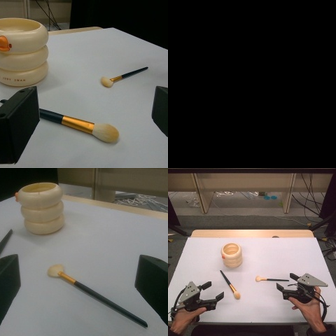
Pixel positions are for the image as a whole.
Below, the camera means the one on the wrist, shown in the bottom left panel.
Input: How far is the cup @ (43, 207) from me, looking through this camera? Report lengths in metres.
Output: Somewhere near 0.322 metres.
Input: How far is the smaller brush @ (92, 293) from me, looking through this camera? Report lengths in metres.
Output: Somewhere near 0.220 metres.
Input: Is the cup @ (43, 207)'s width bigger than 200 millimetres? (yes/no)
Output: no
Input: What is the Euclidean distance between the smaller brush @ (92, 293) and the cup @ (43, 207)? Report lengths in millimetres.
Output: The distance is about 203 millimetres.
